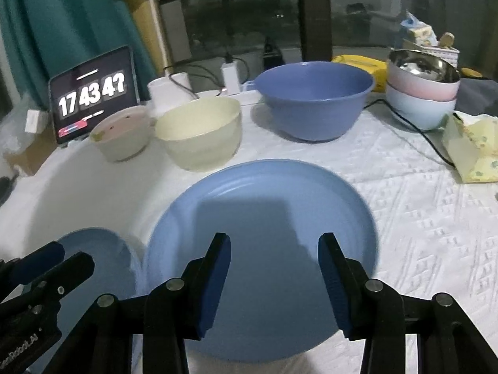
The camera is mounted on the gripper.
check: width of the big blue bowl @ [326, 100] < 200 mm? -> yes
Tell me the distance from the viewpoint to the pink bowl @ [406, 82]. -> 275 mm, roughly.
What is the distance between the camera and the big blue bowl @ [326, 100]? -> Roughly 249 mm from the viewpoint.
